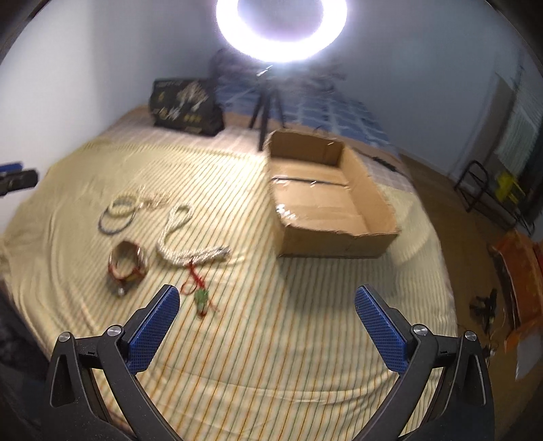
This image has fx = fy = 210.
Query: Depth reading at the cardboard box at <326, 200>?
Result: ~351 mm.
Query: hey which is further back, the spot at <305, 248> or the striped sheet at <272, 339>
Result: The spot at <305, 248>.
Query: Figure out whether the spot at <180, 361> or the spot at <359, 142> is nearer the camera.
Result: The spot at <180, 361>.
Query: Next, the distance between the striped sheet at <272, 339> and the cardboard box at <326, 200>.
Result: ~245 mm.
